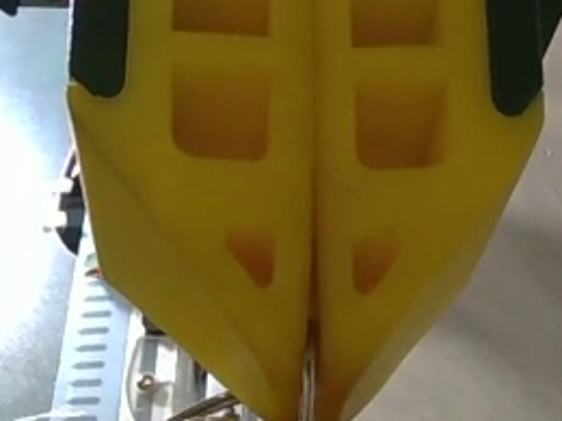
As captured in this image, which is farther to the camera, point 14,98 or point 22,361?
point 14,98

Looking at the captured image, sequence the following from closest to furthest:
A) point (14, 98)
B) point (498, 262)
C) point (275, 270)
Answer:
point (275, 270) < point (498, 262) < point (14, 98)

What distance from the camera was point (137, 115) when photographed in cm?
8.5

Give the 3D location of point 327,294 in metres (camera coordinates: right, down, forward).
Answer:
(0.005, 0.008, 0.084)

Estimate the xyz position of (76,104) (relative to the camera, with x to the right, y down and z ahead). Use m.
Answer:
(-0.021, -0.011, 0.085)

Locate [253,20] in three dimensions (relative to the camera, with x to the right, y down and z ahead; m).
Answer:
(-0.003, -0.021, 0.094)

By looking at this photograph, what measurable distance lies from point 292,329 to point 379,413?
1.284 feet

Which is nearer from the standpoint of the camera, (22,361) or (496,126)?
(496,126)

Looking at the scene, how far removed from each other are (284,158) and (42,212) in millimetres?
506

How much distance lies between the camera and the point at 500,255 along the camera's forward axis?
19.90 inches

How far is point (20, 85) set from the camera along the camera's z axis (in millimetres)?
640

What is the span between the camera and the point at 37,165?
0.591 m

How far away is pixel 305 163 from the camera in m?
0.087

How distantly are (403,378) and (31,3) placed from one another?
36.1 cm

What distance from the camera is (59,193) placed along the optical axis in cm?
56.7

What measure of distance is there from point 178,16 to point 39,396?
0.437m

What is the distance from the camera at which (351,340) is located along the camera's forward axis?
8.4cm

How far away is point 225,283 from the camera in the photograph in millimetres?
84

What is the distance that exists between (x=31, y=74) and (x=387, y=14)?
0.592m

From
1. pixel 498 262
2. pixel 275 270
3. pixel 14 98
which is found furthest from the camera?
pixel 14 98

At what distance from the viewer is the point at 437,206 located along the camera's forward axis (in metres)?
0.087
